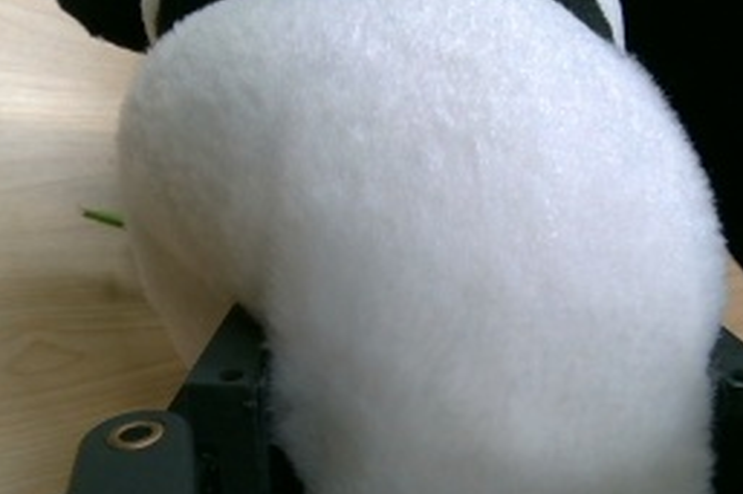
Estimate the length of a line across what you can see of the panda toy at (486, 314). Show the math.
Real size ~ 9.4 cm
Endpoints: (166, 314), (721, 314)
Size in pixels = 721 - 166 = 555 px
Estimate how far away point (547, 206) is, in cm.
7.6
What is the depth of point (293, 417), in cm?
8.4
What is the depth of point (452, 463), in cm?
7.7
